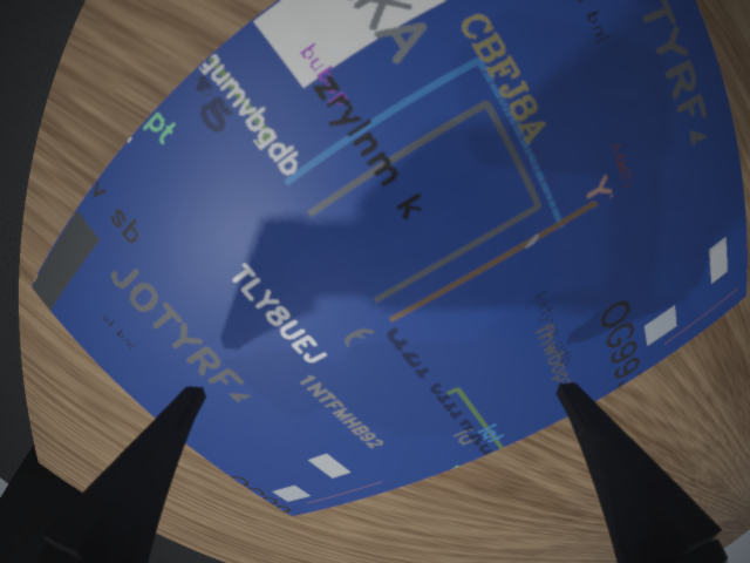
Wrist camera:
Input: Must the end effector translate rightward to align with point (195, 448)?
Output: No
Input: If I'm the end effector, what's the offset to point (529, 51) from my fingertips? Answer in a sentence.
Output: In gripper coordinates, the offset from the fingertips to point (529, 51) is 3.5 centimeters to the right, 9.2 centimeters up and 1.1 centimeters forward.
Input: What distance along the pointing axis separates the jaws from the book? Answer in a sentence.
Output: Along the gripper's pointing direction, the book lies ahead of the fingertips by 1.4 centimeters.
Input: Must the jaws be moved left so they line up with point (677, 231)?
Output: No
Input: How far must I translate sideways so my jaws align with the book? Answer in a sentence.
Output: The left-right offset of the book with respect to the end effector is 0.7 centimeters to the right.
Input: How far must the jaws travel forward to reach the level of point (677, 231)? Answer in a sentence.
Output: Along the tool axis, point (677, 231) sits beyond the tool tip by 1.4 centimeters.
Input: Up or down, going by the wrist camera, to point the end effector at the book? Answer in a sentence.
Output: Aiming the end effector at the book requires, in the camera image, a move up.
